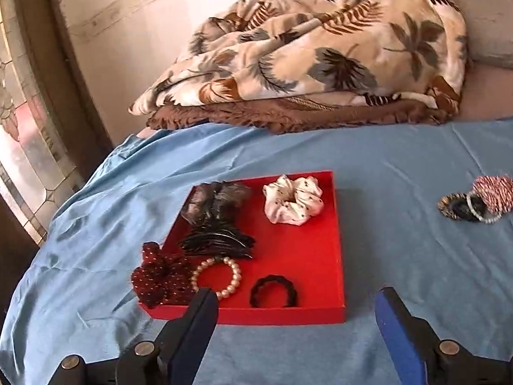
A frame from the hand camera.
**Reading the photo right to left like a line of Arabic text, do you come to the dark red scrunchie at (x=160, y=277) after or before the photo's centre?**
after

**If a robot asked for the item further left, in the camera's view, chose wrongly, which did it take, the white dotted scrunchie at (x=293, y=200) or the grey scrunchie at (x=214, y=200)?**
the white dotted scrunchie

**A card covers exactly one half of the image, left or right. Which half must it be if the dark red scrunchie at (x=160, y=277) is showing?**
right

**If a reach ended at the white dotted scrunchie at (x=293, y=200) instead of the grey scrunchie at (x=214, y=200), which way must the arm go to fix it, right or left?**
left

